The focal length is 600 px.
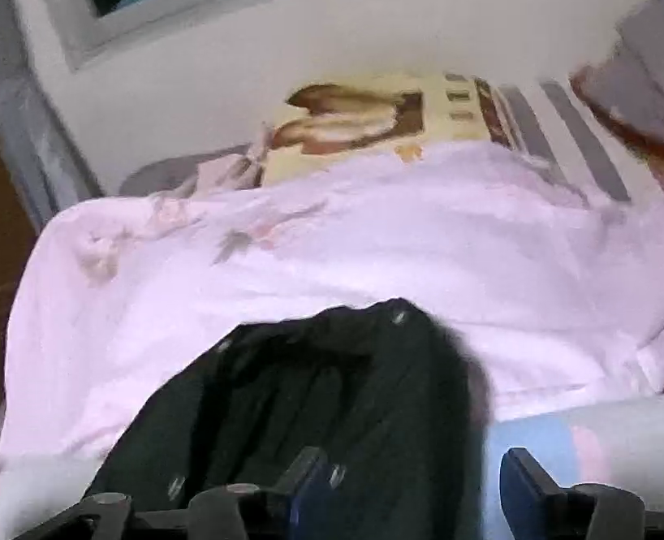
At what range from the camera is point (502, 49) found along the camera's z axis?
1.446 metres

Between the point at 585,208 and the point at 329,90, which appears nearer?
the point at 585,208

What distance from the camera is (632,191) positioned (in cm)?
95.5

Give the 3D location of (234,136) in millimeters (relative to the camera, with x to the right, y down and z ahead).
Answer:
(-278, -371, 1652)

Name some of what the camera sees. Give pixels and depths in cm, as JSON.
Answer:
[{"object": "cartoon pillow", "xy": [377, 122], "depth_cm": 117.5}, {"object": "jacket", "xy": [320, 406], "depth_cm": 38.1}]

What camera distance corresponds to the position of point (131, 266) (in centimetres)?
81.2

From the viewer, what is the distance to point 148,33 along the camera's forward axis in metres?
1.526

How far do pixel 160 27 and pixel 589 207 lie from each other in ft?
4.321

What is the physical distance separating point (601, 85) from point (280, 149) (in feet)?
2.443

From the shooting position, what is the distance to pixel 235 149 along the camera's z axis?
161.7 cm

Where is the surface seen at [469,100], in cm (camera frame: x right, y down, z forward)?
(27.5, -35.3, 119.1)

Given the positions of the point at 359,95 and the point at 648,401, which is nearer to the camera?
the point at 648,401

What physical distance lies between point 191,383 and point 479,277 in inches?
10.29

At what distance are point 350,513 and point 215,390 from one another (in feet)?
0.499

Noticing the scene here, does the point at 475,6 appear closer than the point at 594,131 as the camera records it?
No

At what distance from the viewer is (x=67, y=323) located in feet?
2.866

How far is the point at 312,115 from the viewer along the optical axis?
1.257m

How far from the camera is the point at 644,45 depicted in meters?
1.118
